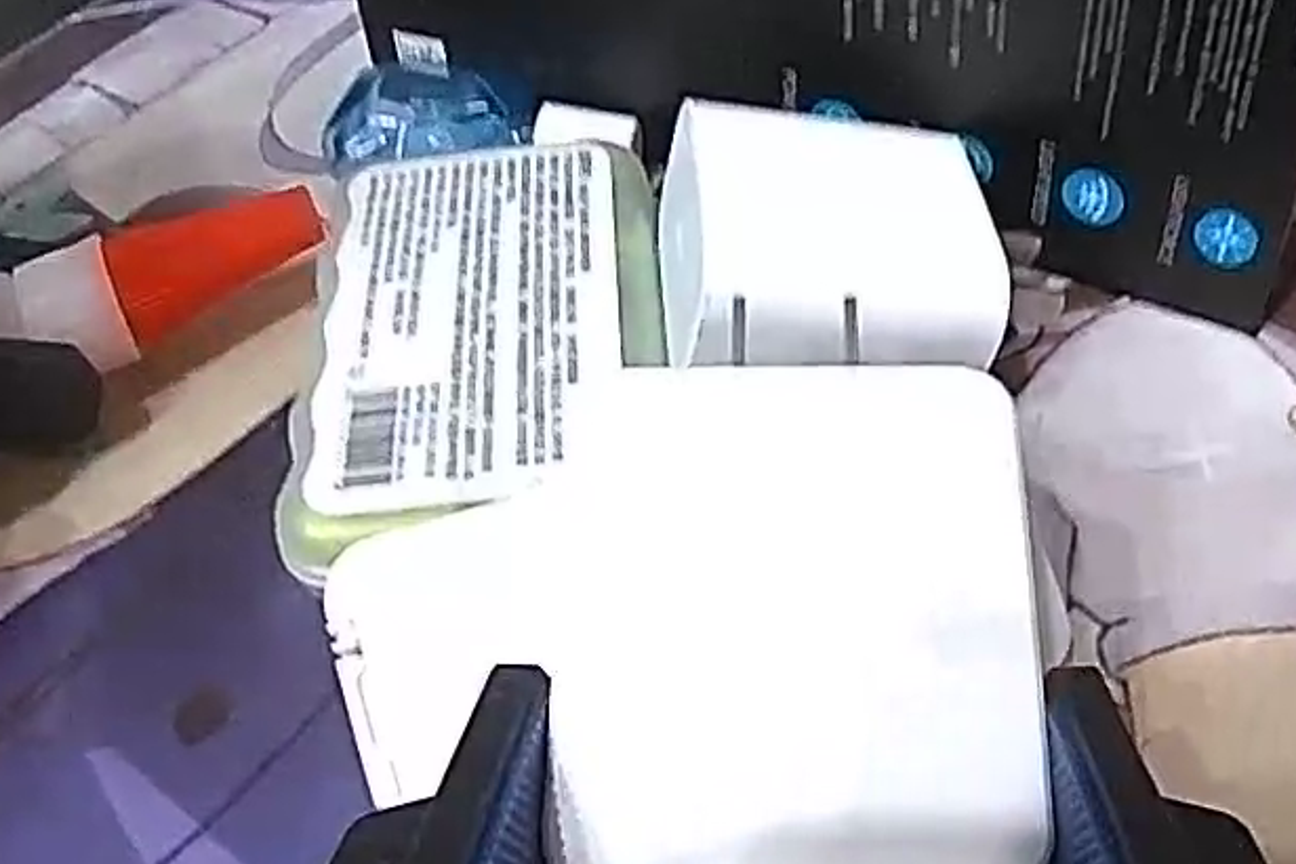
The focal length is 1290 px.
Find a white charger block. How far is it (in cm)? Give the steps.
Pixel: (798, 577)
Edges: (550, 668), (1037, 640)
Span in pixels = √((1037 − 550)² + (668 − 640)²) = 488 px
Actual span ≈ 4.4 cm
Distance from the camera = focal length × actual span / span in pixels = 1290 × 4.4 / 488 = 11.6 cm
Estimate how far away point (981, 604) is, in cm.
11.5
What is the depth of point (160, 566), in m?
0.170
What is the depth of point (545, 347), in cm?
17.3
